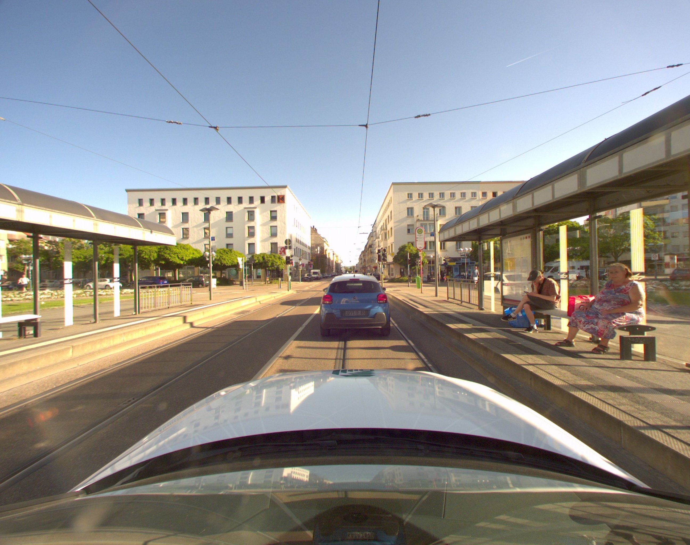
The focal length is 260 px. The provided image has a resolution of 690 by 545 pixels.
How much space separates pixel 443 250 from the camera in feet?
158

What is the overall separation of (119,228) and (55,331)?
8.96ft

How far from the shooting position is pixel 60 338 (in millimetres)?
5154

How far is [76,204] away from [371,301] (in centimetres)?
691

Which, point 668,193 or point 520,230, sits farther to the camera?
point 520,230

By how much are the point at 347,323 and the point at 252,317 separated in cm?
475

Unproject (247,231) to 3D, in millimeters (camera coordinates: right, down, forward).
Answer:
(-19115, -7326, 48393)

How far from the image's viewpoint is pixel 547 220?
5.58 meters

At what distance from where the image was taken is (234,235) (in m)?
48.5

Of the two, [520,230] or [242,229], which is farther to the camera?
[242,229]

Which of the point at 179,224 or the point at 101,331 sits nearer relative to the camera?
the point at 101,331

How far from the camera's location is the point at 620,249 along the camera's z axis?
5236cm

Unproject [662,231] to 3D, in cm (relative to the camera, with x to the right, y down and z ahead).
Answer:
(6783, -852, 5608)

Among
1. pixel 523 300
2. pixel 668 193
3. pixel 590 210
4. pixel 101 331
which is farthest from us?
pixel 101 331

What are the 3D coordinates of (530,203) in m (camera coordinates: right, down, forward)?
(2.86, -1.06, 4.09)

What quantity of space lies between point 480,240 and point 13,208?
35.0 ft

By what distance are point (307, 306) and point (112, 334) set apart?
23.5 feet

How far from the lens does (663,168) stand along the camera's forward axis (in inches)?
126

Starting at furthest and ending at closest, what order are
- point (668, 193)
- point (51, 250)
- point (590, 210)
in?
1. point (51, 250)
2. point (590, 210)
3. point (668, 193)

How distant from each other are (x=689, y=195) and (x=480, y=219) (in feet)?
9.33

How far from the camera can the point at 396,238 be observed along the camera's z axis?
48234 mm

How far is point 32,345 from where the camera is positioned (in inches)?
184

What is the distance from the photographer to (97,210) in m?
5.97
